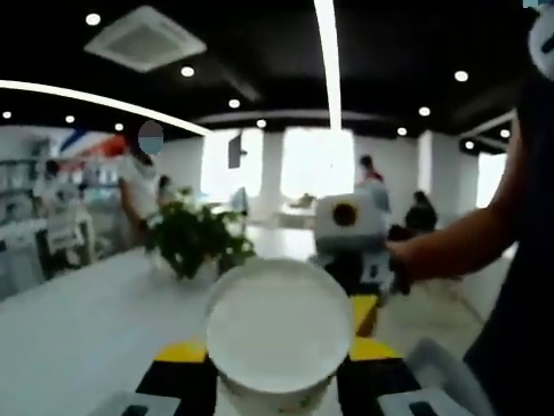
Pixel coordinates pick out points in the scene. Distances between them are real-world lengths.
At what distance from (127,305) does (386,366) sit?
2.568 feet

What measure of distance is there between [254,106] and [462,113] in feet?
13.009

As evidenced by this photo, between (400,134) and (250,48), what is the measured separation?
3.769 metres

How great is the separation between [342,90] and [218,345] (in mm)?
4260

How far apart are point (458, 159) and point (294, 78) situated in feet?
11.422

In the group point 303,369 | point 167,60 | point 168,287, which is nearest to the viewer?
point 303,369

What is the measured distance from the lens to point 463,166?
3.779 meters

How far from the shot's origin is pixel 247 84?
363.0cm

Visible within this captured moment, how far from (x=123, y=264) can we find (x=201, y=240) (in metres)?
0.545

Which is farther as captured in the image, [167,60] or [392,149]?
[392,149]

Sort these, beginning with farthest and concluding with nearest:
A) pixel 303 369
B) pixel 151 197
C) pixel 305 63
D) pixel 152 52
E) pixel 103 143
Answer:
pixel 103 143, pixel 305 63, pixel 152 52, pixel 151 197, pixel 303 369

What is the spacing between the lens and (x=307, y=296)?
0.303ft

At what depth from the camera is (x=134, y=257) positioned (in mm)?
1068

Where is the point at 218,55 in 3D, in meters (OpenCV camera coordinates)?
(-0.722, -1.999, 2.641)

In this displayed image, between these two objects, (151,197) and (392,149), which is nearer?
(151,197)

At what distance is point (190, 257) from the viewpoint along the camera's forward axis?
754 mm

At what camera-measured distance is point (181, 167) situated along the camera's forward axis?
593.5 centimetres

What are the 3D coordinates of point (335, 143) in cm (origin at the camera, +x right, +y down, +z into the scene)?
(127.9, -144.0, 515.2)

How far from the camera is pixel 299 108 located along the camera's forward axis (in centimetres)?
442.9

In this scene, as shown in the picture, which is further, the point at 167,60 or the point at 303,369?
the point at 167,60

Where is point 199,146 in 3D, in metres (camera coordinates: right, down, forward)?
(-1.923, -1.569, 5.777)

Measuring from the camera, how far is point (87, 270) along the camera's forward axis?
0.829 meters

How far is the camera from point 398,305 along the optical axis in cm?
204.9
